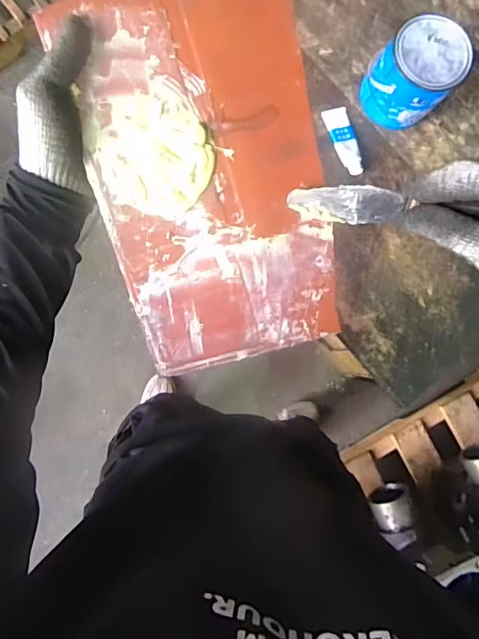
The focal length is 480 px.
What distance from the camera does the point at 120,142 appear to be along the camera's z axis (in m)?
0.35

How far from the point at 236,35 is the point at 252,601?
368mm

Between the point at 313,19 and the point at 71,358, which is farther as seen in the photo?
the point at 71,358

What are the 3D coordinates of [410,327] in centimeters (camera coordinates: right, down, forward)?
(34.4, 1.2, 103.0)

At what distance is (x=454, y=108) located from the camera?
107.3 centimetres

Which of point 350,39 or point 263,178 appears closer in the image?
point 263,178

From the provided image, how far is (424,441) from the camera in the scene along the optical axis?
1.38m

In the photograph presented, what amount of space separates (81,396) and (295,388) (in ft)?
2.08

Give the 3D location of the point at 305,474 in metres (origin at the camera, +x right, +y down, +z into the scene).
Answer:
(0.063, 0.152, 0.498)

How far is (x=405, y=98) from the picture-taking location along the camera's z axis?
94.4cm

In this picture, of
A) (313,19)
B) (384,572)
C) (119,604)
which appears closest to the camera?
(119,604)

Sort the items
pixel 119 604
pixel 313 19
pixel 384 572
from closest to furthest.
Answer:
pixel 119 604, pixel 384 572, pixel 313 19

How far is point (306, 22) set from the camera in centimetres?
103.0

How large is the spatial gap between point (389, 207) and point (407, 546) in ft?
3.08

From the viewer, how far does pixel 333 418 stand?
149.3 centimetres

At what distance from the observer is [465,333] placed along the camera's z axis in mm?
1050

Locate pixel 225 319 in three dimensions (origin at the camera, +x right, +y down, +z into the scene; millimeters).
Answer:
(-13, -1, 391)

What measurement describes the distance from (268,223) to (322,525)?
0.802ft

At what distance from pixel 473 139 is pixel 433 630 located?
3.397 feet

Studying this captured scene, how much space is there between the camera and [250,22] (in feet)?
1.08

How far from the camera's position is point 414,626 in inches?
11.61

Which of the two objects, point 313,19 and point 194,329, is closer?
point 194,329
